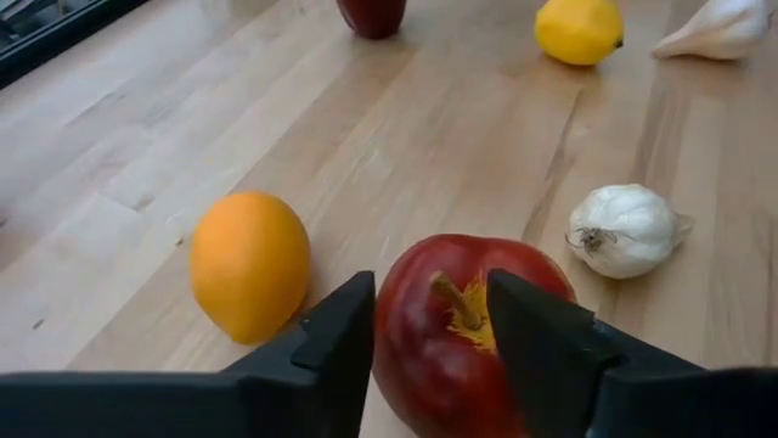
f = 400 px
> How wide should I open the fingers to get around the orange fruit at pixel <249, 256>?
61 millimetres.
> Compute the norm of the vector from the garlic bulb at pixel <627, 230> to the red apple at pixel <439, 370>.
120 millimetres.
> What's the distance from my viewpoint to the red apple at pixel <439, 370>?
109 millimetres.
